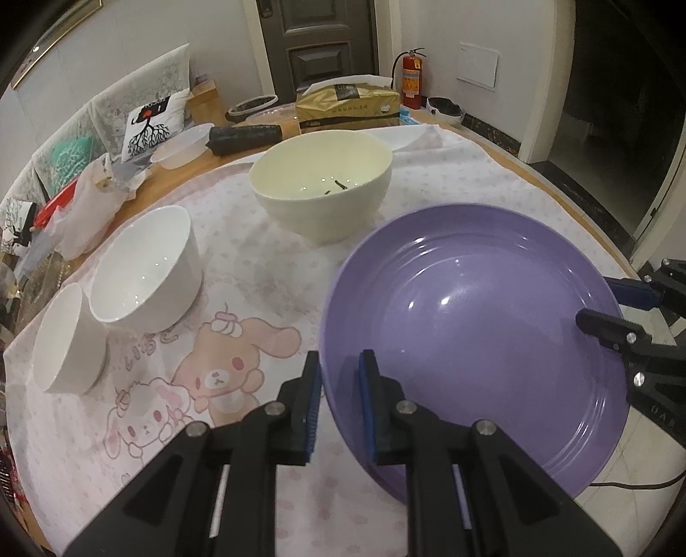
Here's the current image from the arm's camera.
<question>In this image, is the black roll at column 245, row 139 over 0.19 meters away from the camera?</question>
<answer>Yes.</answer>
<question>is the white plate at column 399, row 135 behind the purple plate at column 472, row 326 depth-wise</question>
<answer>Yes.</answer>
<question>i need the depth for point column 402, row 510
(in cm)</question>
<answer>Roughly 10.9 centimeters.</answer>
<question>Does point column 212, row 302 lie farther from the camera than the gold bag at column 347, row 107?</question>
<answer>No.</answer>
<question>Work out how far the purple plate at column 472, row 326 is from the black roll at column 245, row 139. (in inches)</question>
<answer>Roughly 15.8 inches.</answer>
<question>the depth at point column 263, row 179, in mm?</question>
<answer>Roughly 203 millimeters.</answer>
